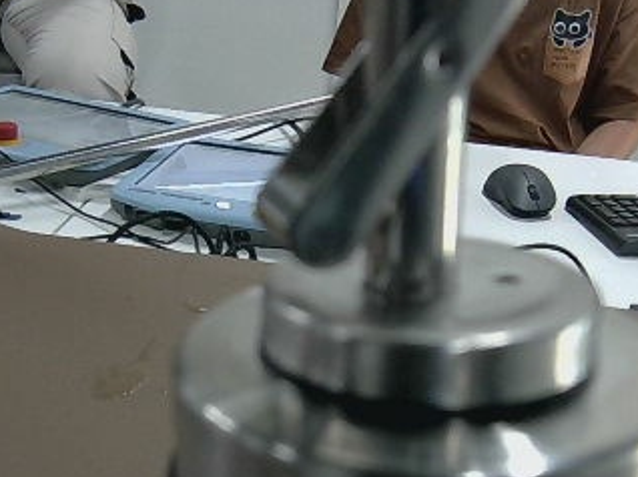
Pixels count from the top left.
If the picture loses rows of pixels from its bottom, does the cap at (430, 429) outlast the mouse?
No.
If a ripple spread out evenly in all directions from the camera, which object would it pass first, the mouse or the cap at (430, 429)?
The cap.
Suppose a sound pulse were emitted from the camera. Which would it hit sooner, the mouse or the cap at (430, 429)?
The cap.
